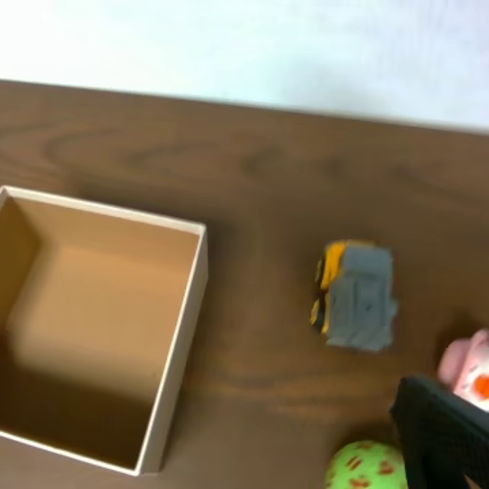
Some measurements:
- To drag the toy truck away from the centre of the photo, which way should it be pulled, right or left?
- Right
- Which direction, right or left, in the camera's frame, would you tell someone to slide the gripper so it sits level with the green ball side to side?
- Right
